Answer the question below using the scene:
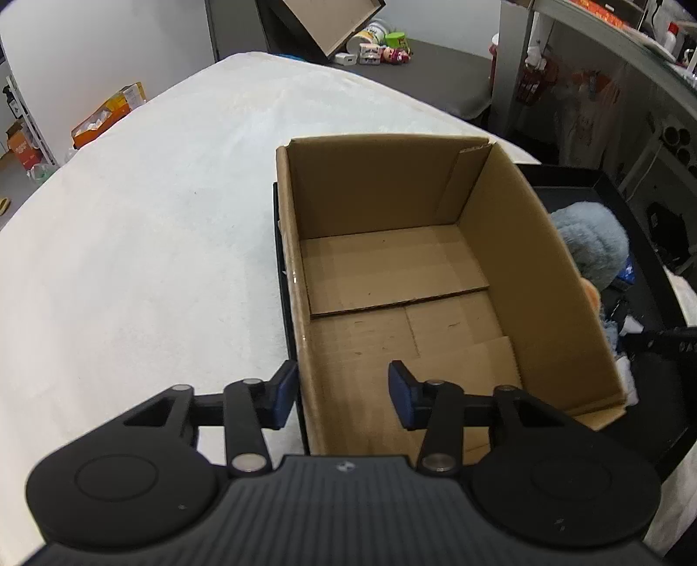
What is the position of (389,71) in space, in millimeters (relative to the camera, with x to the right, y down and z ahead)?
(89, -437, 537)

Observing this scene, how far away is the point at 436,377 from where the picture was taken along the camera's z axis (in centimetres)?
20.8

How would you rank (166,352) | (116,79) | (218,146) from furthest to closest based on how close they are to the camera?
(116,79)
(218,146)
(166,352)

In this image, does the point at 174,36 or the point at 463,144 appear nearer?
the point at 463,144

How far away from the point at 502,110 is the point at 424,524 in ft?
2.184

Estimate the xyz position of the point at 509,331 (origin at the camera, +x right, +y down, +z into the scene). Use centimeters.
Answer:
(12.2, 3.0, 21.8)

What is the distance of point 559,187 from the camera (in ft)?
1.050

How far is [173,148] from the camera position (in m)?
0.349

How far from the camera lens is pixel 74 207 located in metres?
0.305

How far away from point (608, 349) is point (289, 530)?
0.170 meters

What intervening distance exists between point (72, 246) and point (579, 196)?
611 millimetres

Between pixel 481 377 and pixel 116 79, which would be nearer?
pixel 481 377

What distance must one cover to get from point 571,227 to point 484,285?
0.287ft

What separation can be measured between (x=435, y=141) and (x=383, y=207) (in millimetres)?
67

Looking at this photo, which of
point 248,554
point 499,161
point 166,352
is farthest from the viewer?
point 166,352

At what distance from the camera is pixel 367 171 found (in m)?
0.211

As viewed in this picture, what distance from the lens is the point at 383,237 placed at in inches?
10.26

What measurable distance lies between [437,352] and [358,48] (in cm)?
64.8

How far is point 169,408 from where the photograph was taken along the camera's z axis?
0.083 m

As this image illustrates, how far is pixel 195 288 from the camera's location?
0.817ft

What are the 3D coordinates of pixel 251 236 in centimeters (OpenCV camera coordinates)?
(-8.2, -4.8, 27.5)

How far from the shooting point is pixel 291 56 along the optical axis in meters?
0.491

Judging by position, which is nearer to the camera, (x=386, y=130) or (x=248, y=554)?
(x=248, y=554)
